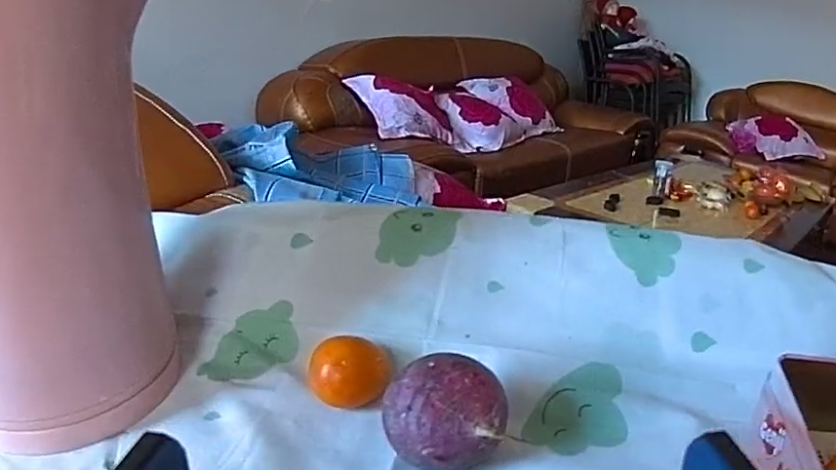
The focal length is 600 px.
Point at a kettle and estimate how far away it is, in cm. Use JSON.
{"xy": [21, 195], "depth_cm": 20.5}
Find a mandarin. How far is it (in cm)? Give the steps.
Pixel: (349, 370)
Edge pixels: (340, 408), (358, 338)
Span in the image = sqrt((358 - 340)^2 + (408 - 338)^2) = 72 px
Physical span: about 3.5 cm
Depth = focal length * physical span / span in the image = 600 * 3.5 / 72 = 29.2 cm
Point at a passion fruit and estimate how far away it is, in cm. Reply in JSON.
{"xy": [444, 411], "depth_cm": 22.7}
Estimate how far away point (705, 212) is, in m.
1.708
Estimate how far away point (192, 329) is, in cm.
33.2
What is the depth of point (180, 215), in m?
0.380
